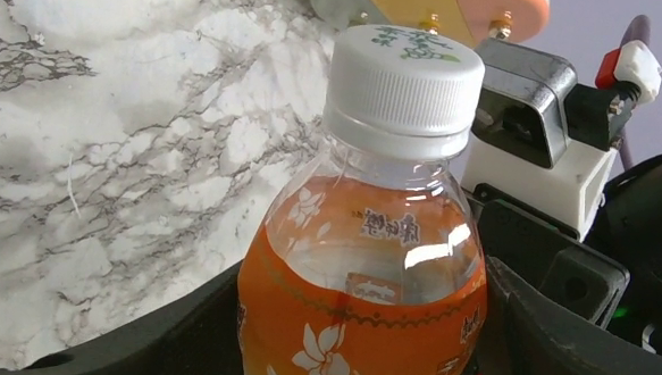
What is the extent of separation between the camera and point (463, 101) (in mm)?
98

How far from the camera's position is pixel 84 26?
1.015 ft

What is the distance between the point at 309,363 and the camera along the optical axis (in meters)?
0.102

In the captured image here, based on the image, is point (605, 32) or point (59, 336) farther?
point (605, 32)

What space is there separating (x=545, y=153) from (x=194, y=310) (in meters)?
0.137

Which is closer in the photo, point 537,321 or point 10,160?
point 537,321

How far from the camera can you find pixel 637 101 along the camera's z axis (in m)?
0.169

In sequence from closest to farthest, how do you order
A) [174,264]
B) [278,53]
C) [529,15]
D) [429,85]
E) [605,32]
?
[429,85], [174,264], [529,15], [278,53], [605,32]

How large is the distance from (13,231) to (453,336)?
0.265m

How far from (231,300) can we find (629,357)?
0.083 m

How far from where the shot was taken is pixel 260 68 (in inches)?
19.10

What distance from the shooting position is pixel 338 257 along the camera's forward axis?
0.101m

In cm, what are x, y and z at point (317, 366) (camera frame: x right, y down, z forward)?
(-0.3, 3.7, 10.2)

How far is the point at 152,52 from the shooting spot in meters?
0.360

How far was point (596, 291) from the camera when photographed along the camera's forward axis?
0.508 ft

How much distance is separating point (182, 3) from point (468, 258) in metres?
0.338

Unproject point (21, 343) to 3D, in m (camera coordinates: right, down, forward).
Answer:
(-0.172, 0.088, 0.292)

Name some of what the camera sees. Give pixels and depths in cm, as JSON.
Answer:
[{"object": "white cap", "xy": [403, 74], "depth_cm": 9.2}]
